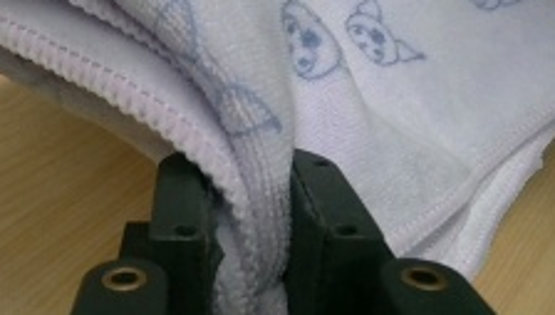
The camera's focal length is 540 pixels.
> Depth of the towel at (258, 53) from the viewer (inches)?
3.9 inches
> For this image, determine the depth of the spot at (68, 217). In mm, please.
180 millimeters
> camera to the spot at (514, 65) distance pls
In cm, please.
19.8 centimeters
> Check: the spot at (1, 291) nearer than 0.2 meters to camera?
Yep
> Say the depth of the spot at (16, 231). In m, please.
0.170 meters
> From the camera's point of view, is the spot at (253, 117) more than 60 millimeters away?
Yep
